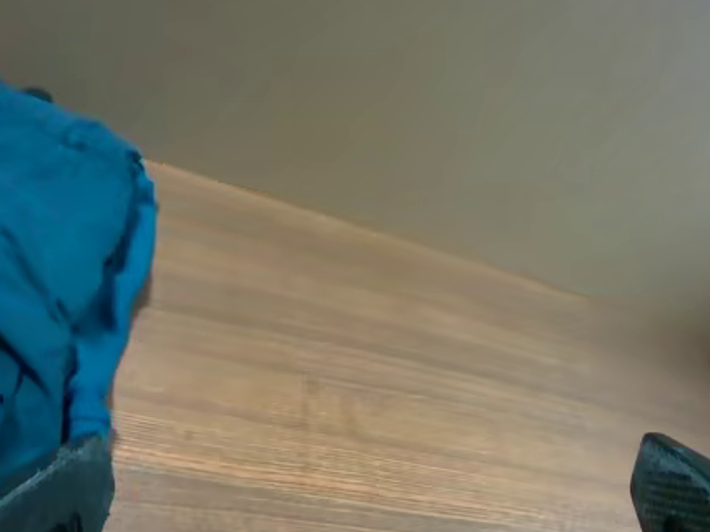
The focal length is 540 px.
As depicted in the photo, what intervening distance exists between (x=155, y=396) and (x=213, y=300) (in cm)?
11.5

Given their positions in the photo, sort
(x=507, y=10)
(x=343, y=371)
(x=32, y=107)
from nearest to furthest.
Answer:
(x=343, y=371) < (x=32, y=107) < (x=507, y=10)

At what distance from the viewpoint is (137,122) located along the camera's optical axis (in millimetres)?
578

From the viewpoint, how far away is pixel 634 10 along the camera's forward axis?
53.5 centimetres

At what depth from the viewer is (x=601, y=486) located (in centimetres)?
43.9

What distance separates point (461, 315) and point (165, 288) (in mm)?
306

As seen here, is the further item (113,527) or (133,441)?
(133,441)

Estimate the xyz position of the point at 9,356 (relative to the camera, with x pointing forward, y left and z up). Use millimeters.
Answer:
(291, 183, -48)

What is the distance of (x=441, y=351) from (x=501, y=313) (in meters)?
0.142

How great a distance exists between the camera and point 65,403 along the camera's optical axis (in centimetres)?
30.0

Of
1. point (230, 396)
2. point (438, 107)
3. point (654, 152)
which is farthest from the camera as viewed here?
point (654, 152)

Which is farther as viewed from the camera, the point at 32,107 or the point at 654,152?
the point at 654,152

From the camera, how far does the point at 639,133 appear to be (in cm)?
61.4

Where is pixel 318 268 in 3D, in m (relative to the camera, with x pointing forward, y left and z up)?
(0.548, 0.036, -0.003)

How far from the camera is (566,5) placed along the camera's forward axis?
0.529m

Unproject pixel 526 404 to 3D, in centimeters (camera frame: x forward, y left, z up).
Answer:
(49.2, -15.9, -12.9)

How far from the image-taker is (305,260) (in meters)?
0.552

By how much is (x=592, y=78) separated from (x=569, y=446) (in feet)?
1.260

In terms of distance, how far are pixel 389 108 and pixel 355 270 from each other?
178 mm

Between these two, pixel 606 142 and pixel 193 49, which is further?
pixel 606 142

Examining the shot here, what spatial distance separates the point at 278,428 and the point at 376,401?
0.089 m

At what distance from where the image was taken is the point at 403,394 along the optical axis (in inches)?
17.37

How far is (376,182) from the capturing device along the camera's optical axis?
24.91 inches
